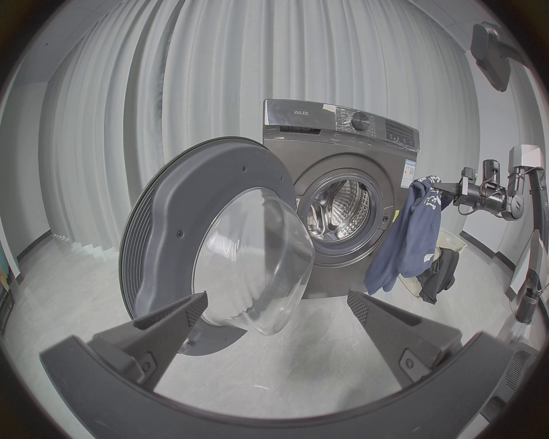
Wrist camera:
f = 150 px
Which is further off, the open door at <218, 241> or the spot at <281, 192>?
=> spot at <281, 192>
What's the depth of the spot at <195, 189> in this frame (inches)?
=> 6.3
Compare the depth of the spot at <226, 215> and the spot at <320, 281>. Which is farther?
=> spot at <320, 281>
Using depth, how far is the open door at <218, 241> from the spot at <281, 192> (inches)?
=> 8.2
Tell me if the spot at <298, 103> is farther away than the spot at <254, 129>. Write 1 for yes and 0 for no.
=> 0
